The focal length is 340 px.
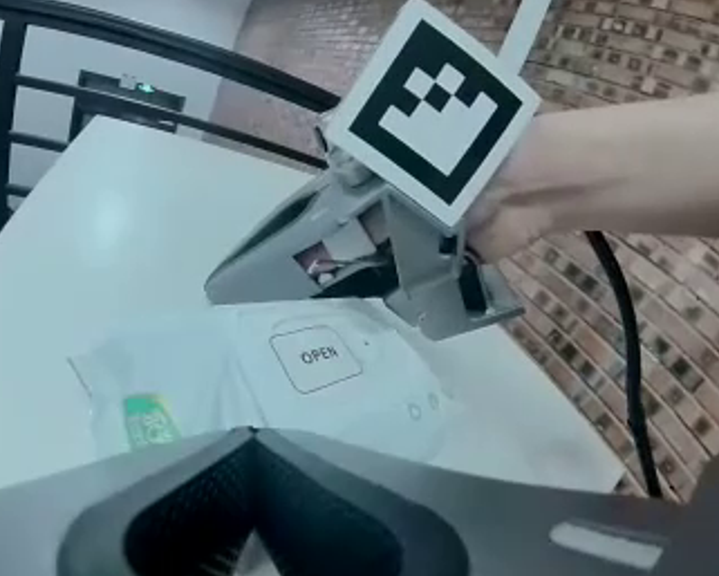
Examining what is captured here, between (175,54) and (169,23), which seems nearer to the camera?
(175,54)

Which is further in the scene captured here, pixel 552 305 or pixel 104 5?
pixel 104 5

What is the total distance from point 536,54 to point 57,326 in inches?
62.24

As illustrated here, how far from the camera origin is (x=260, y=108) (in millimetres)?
3214

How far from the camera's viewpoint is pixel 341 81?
209.2 cm

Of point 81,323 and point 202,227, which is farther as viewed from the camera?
point 202,227

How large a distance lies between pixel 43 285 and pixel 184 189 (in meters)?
0.269

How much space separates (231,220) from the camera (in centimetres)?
38.6

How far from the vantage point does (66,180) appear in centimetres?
25.7

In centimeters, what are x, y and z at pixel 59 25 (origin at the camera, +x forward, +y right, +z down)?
(50.5, -73.2, -70.8)

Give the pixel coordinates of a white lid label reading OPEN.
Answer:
(319, 357)

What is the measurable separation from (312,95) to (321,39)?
1.963 meters

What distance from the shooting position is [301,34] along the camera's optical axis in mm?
2684

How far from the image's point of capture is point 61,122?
12.375 feet

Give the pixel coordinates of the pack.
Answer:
[211,384]

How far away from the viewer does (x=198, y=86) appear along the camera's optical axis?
15.488 feet

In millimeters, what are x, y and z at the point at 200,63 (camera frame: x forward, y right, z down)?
(776, -418, -650)

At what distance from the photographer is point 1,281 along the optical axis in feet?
0.449

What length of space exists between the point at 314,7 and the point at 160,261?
339.2 centimetres
